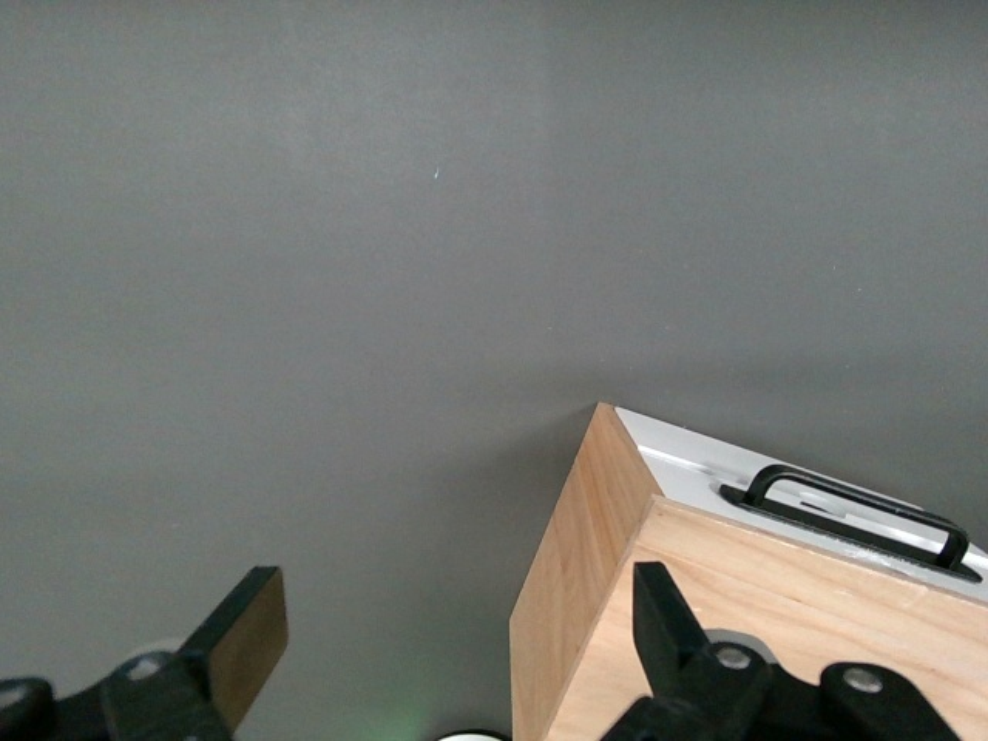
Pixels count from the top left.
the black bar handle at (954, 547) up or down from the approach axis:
down
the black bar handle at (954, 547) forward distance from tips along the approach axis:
0.263 metres
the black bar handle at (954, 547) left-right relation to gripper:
right
